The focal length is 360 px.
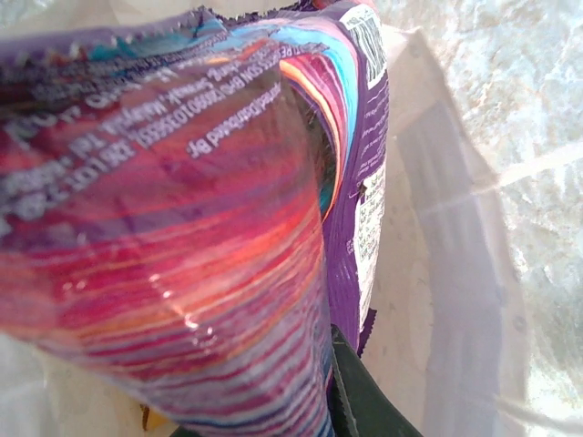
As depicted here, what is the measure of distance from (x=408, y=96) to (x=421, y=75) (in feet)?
0.118

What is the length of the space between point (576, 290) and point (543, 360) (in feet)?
0.310

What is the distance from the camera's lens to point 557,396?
0.394m

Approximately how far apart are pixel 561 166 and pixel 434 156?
6.86 inches

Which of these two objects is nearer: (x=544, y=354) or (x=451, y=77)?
(x=544, y=354)

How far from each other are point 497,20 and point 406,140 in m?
0.226

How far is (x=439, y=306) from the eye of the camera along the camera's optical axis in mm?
390

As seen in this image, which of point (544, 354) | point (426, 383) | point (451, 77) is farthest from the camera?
point (451, 77)

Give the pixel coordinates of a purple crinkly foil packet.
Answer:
[183,228]

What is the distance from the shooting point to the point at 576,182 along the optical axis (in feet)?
1.457

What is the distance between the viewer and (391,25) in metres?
0.441

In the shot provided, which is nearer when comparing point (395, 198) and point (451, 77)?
point (395, 198)

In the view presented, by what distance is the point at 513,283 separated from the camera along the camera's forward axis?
16.06 inches

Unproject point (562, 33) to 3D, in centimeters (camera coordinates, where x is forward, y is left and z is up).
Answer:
(48.1, -37.0, 25.4)

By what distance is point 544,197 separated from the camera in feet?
1.421

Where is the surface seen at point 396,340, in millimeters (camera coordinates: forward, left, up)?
(376, -112, -128)

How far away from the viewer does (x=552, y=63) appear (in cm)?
47.0

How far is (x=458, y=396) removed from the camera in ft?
1.235
